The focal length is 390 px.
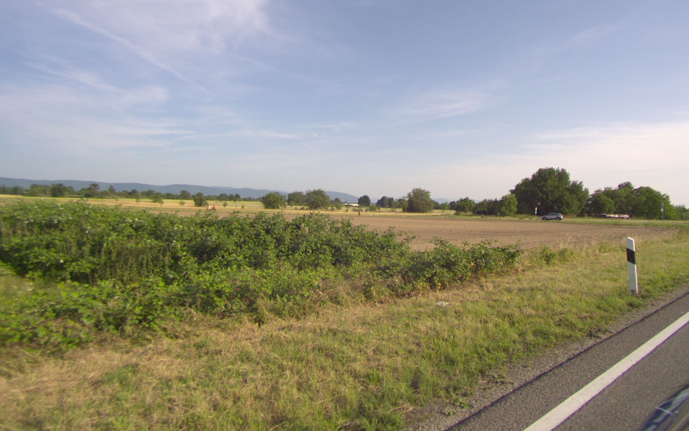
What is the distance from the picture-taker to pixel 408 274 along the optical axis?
9423mm

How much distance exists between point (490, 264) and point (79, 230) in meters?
13.6

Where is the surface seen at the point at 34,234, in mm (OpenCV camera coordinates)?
(-10268, 609, 13254)

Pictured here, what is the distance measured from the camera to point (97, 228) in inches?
551

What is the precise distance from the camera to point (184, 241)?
1202cm

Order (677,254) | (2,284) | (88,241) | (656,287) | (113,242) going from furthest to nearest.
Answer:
1. (677,254)
2. (88,241)
3. (113,242)
4. (2,284)
5. (656,287)

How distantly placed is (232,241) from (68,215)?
6.21 meters

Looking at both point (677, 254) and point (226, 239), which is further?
point (677, 254)

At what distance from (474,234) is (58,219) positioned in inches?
1101

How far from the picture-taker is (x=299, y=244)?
1225cm

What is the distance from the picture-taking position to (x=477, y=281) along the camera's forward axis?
996 centimetres

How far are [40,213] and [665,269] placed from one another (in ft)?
63.6

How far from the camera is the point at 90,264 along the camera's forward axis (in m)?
11.3

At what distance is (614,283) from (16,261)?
1648cm

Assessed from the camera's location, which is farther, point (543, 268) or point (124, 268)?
point (543, 268)

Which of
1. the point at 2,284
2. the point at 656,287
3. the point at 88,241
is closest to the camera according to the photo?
the point at 656,287

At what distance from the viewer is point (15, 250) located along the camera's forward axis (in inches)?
500

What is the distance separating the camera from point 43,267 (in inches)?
474

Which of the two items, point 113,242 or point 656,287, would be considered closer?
point 656,287

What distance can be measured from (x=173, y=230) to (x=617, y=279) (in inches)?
484

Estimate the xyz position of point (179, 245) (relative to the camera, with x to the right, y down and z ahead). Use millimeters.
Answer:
(-4636, 803, 11168)

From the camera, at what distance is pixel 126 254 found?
11167mm

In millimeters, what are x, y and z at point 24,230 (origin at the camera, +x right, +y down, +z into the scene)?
(-10906, 482, 13654)
